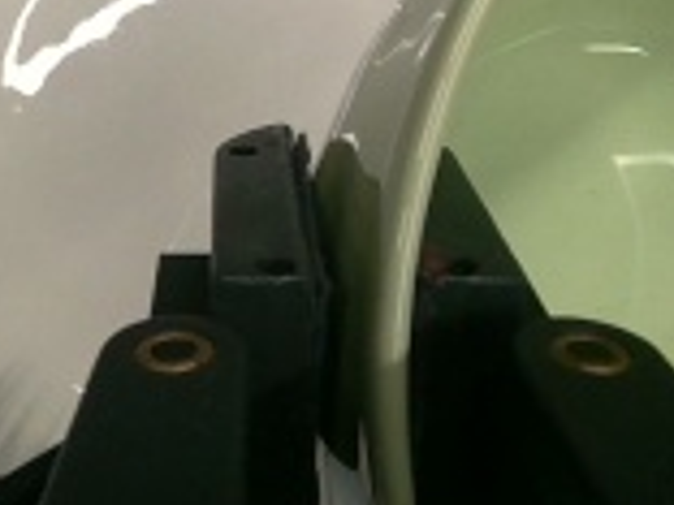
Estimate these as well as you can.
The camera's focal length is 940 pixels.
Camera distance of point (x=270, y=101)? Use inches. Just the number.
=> 11.3
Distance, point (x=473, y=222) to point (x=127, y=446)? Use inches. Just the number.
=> 1.7
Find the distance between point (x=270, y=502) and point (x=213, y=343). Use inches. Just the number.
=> 0.7
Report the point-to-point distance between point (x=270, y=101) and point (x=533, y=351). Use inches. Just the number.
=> 8.7
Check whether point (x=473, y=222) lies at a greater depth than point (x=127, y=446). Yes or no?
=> yes
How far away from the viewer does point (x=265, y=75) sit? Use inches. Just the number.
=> 11.3
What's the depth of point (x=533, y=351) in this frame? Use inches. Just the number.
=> 3.0
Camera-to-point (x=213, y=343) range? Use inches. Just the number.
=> 3.0
